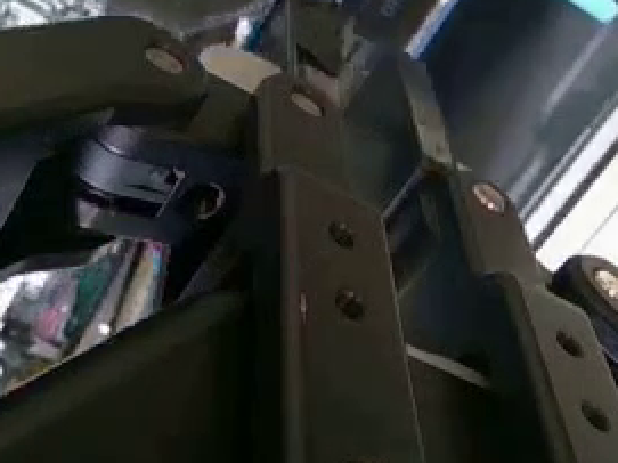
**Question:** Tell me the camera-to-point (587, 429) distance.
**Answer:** Relative to the camera, point (587, 429) sits at a depth of 8.2 cm.

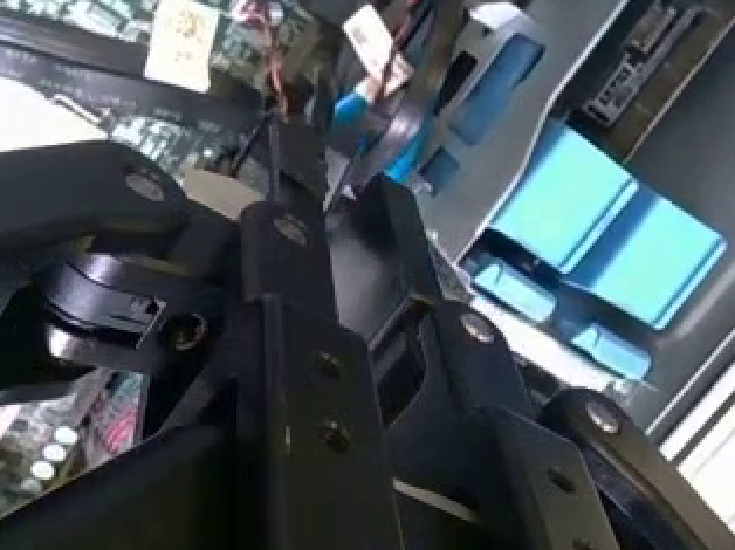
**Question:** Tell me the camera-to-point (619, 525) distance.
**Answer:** Relative to the camera, point (619, 525) sits at a depth of 10.9 cm.

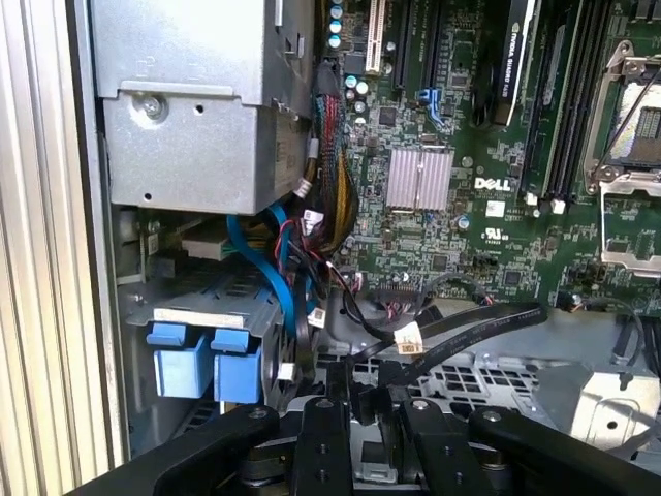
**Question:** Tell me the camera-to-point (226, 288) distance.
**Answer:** Relative to the camera, point (226, 288) sits at a depth of 24.0 cm.

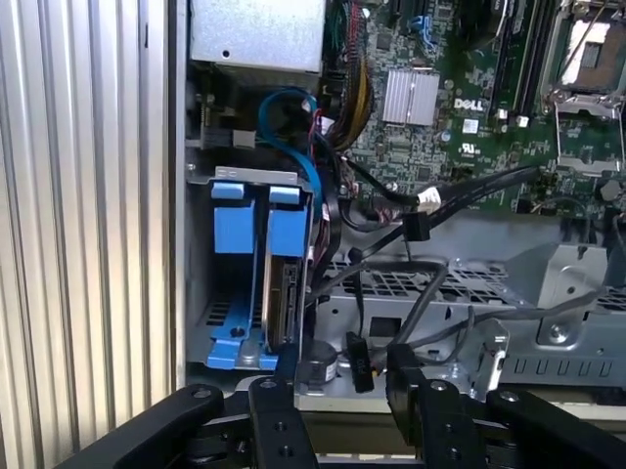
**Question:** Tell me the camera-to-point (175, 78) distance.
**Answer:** Relative to the camera, point (175, 78) sits at a depth of 18.1 cm.

